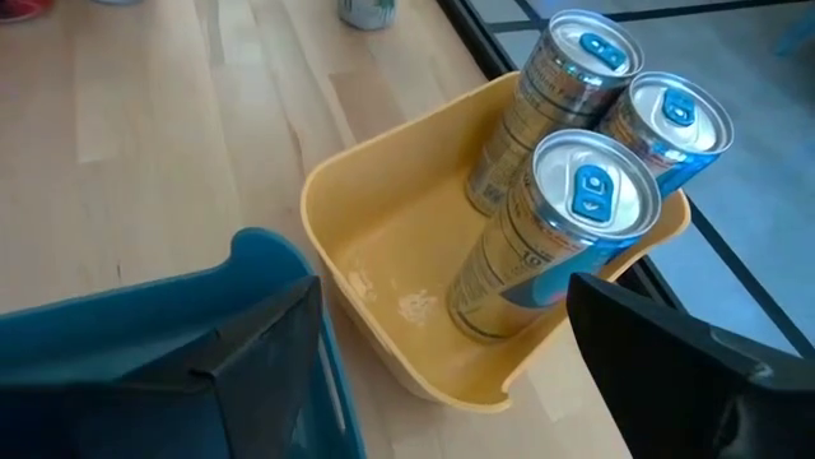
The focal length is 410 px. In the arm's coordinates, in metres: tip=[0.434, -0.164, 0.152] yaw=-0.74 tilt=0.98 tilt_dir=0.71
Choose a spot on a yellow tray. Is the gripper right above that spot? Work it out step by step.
Yellow tray: at (381, 255)
Spot straight below the gripper: (400, 377)
Error right in the picture ≈ -0.003 m
Error up in the picture ≈ 0.097 m
Picture right, in the arm's axes = (cos(yaw), sin(yaw)) = (cos(-0.74), sin(-0.74)) = (0.738, -0.674)
Picture up, in the arm's axes = (-sin(yaw), cos(yaw)) = (0.674, 0.738)
Move = error right × picture right + error up × picture up = -0.003 × (0.738, -0.674) + 0.097 × (0.674, 0.738) = (0.063, 0.074) m
Goal = tip + move = (0.434, -0.164) + (0.063, 0.074) = (0.497, -0.090) m
Length of the move = √(0.063² + 0.074²) = 0.097 m
Lined up (within 0.02 m)? 0.097 ≥ 0.02, so no
